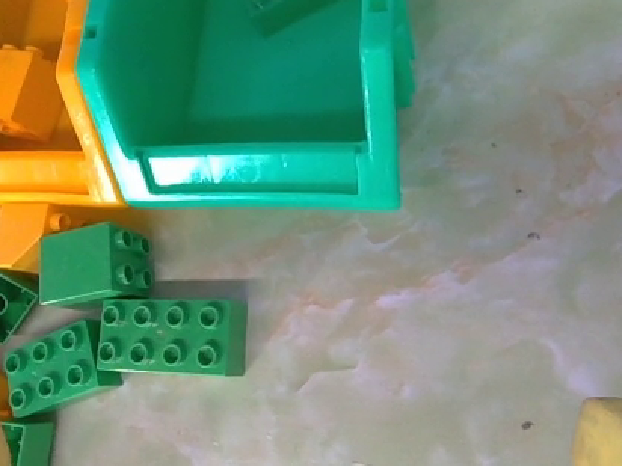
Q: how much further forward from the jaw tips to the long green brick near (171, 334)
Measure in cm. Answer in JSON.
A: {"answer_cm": 13.7}
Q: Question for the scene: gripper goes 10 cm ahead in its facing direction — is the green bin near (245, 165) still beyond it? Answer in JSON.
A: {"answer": true}
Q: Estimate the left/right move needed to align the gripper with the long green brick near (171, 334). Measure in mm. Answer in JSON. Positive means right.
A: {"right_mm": -48}
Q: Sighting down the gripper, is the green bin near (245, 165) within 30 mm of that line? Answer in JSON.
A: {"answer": true}
